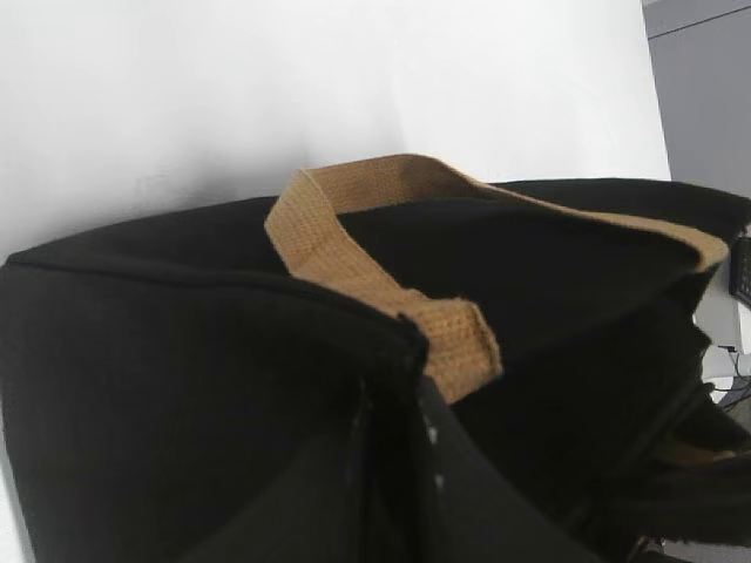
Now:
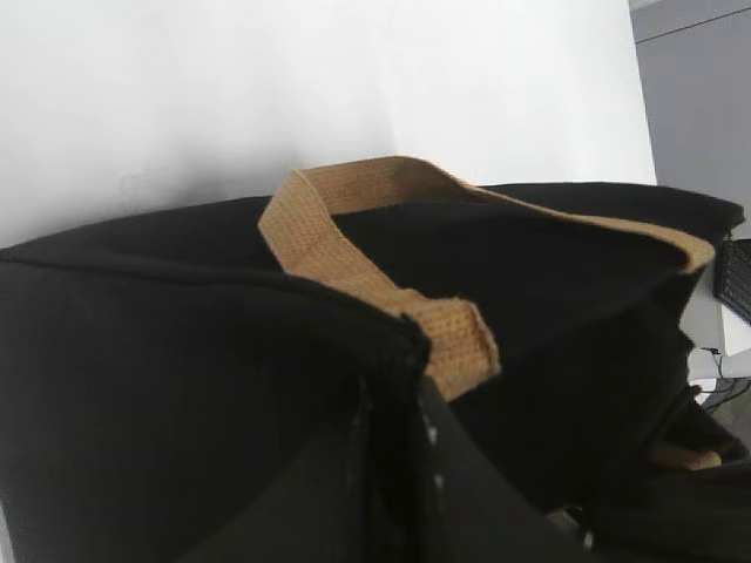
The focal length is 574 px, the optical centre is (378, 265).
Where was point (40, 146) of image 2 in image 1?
[57, 148]
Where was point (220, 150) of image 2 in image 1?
[232, 151]
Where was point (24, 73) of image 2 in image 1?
[40, 77]
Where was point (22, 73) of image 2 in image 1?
[39, 77]
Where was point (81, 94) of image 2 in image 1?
[96, 97]
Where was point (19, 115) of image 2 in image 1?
[36, 118]
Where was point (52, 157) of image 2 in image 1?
[68, 159]
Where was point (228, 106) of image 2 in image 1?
[240, 107]
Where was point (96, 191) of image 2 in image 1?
[112, 192]
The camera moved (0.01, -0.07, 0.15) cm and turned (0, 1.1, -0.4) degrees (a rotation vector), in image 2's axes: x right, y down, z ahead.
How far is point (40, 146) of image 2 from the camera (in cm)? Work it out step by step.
In image 1: (57, 148)
Lens distortion: small
Corrected for the turn = (57, 148) rotated by (0, -1.1, 0.4) degrees = (43, 144)
Parallax in x = 43 − 40 = 3 px, too small to triangulate
Depth by eye ≈ 19.8 cm
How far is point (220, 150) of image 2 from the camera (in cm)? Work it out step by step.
In image 1: (232, 151)
Lens distortion: small
Corrected for the turn = (232, 151) rotated by (0, -1.1, 0.4) degrees = (221, 149)
Parallax in x = 221 − 220 = 1 px, too small to triangulate
Depth by eye ≈ 24.1 cm
